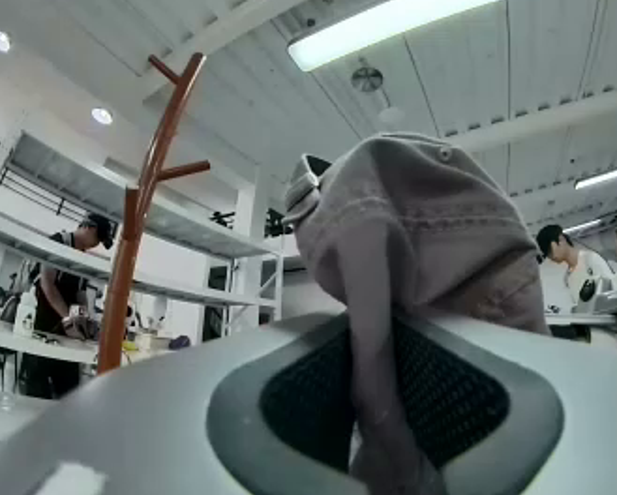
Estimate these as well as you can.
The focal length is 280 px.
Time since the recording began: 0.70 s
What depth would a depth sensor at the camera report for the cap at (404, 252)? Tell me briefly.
Roughly 0.10 m.
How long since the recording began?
The recording began 0.70 s ago.
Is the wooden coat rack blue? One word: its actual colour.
Brown
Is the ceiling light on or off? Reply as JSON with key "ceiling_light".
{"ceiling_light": "on"}
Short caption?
Grey cap close-up in a workshop
